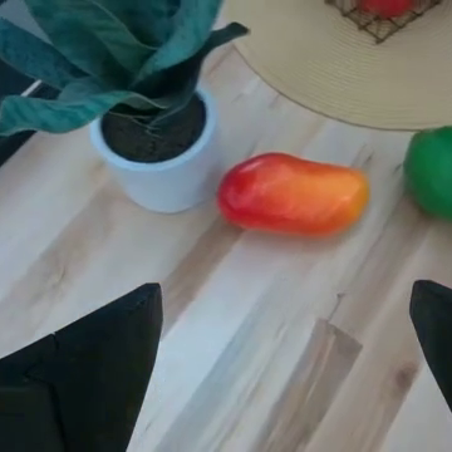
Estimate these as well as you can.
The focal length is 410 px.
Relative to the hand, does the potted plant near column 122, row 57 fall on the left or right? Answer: My answer: left.
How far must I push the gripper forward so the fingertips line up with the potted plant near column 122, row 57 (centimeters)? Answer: Still 15 centimeters.
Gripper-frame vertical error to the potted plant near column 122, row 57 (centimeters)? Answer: Shift 7 centimeters up.
